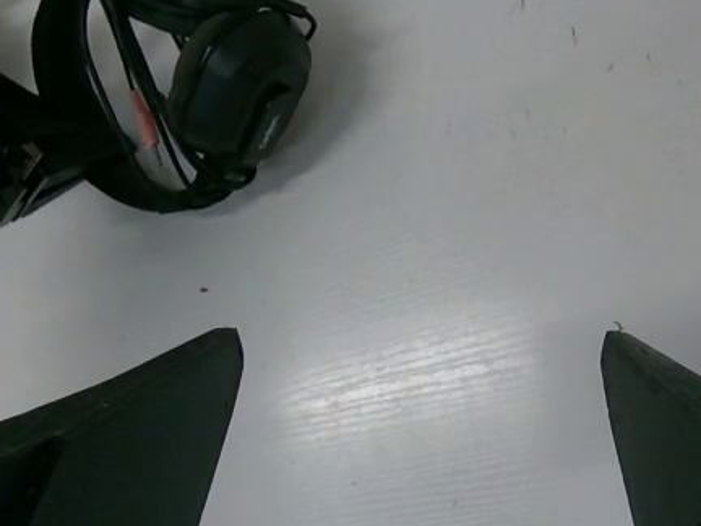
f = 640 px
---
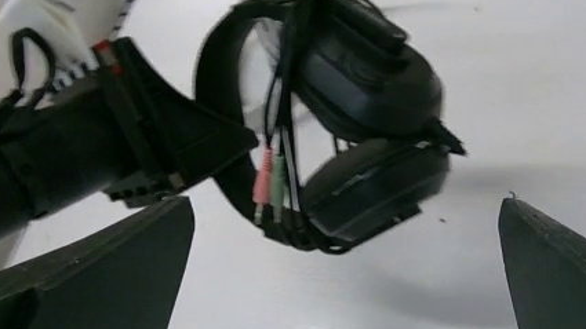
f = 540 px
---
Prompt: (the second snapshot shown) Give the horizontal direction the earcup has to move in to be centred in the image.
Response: left

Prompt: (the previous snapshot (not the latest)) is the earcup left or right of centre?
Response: left

